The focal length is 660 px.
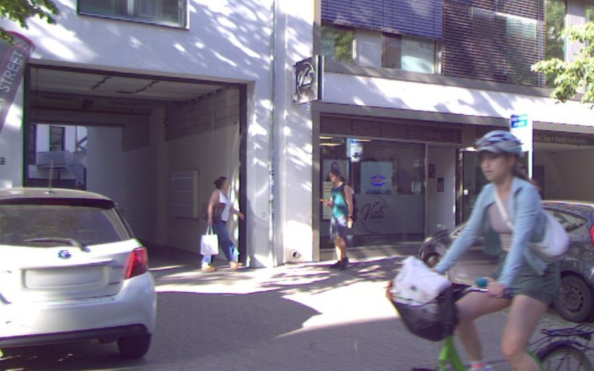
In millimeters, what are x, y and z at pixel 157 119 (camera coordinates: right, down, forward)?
(-3901, -1801, 18759)

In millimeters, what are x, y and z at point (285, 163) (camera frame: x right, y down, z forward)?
(-204, -434, 13175)

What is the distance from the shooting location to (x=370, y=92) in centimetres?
1412

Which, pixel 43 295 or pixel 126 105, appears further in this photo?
pixel 126 105

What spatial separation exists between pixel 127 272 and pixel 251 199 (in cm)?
724

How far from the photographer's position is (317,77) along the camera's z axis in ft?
40.3

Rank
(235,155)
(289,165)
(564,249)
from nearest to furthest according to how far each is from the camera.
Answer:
(564,249) < (289,165) < (235,155)

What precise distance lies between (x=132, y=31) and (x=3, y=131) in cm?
272

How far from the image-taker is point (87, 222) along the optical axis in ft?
19.1

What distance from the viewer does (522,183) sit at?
3.69m

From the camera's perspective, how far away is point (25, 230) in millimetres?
5450

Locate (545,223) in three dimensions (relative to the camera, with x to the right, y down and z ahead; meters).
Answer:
(1.33, 0.20, 3.45)

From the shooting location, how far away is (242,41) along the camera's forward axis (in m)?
12.8

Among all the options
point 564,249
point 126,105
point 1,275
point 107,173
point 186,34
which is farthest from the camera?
point 107,173

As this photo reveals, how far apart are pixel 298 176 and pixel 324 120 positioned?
4.50 ft

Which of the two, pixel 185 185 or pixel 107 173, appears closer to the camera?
pixel 185 185

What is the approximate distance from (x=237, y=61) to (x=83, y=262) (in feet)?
25.9

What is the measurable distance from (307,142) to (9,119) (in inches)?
215

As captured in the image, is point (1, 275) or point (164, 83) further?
point (164, 83)

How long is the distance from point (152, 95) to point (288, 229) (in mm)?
5991

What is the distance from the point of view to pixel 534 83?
1649 cm

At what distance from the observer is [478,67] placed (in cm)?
1588

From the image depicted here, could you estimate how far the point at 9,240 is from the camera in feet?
17.8
